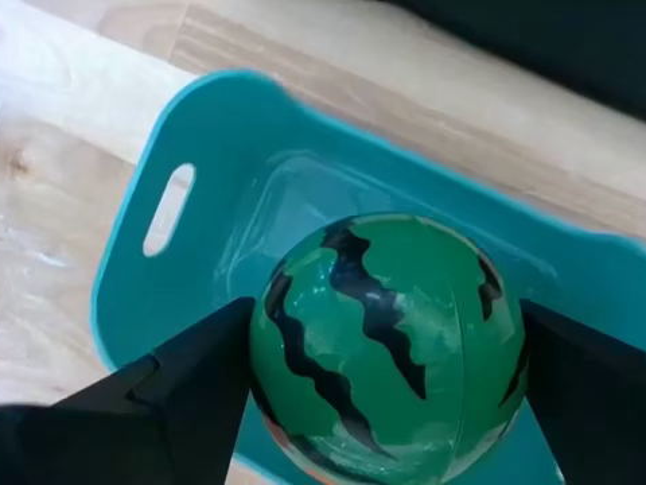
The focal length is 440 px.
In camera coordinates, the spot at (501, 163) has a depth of 16.7 cm.
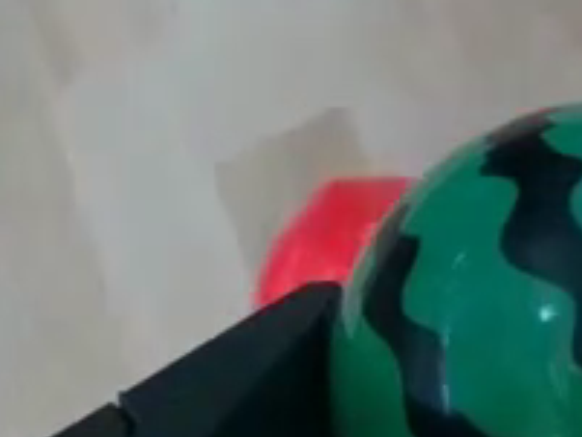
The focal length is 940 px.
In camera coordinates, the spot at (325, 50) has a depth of 32.4 cm.
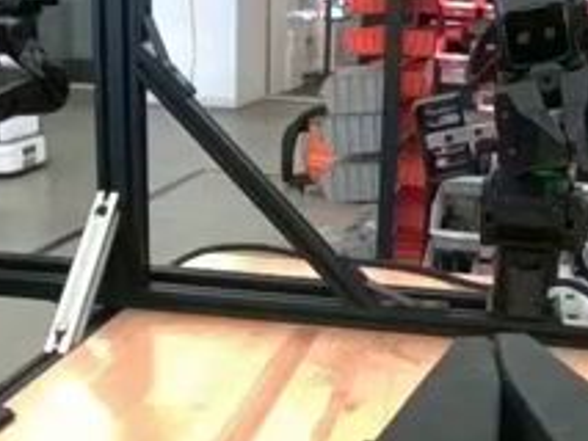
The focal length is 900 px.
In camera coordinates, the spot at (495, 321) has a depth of 76.0 cm.
